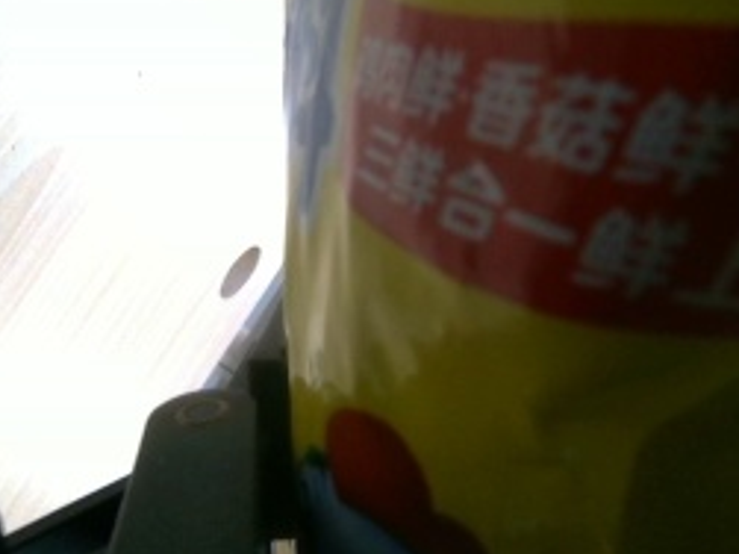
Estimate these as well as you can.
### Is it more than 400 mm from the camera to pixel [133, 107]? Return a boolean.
false

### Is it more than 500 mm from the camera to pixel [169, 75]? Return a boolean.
false

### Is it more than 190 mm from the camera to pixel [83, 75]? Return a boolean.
true

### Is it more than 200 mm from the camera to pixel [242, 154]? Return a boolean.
true

